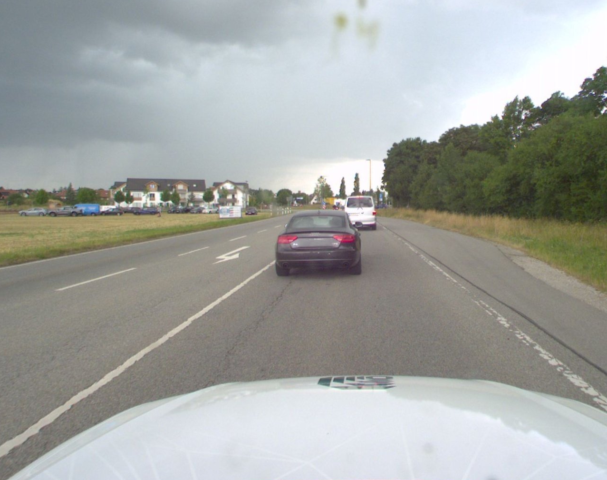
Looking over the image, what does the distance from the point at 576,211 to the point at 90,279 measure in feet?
74.7

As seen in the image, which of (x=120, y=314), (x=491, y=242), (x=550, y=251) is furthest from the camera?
(x=491, y=242)

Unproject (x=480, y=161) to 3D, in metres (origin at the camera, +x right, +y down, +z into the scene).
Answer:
(14.77, -6.37, 36.58)

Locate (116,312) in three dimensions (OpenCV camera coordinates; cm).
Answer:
(-268, 102, 714)

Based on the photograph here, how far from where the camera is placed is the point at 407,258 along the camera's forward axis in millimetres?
12348

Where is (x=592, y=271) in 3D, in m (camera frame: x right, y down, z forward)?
(6.07, 0.66, 9.21)

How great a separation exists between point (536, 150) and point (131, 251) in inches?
917

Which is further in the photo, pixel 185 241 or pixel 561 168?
pixel 561 168

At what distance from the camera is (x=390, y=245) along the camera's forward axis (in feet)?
53.7

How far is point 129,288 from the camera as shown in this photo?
927cm

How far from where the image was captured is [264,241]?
20.1m

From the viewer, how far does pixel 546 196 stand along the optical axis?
2647cm

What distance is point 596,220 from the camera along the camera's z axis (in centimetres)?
2114

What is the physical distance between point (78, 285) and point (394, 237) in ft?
44.8

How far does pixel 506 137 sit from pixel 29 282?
49151 mm

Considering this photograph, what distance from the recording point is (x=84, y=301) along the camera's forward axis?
8092mm

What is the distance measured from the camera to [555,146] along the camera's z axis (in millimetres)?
26930

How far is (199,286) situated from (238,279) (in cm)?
92

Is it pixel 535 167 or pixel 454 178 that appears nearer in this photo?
pixel 535 167

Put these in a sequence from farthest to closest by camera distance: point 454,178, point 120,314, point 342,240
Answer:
point 454,178
point 342,240
point 120,314

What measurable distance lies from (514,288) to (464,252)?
6.18m

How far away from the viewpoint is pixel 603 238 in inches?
636
